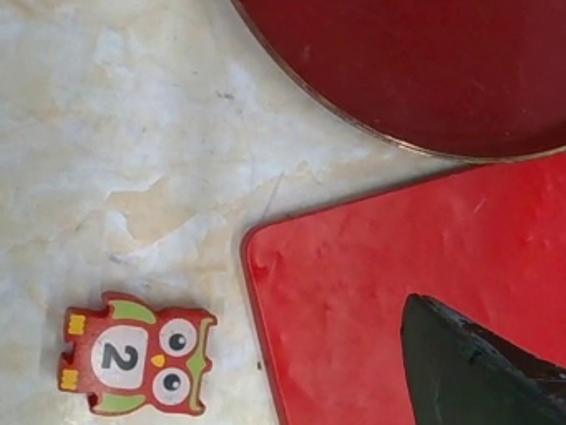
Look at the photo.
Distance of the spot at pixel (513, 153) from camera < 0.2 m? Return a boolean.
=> false
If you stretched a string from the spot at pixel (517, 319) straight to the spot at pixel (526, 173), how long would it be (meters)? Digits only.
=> 0.077
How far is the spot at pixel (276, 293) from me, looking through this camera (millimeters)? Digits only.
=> 353
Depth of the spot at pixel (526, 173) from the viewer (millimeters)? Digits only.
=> 394
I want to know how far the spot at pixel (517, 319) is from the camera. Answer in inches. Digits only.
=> 15.7
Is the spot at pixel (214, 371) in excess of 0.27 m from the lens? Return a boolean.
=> true
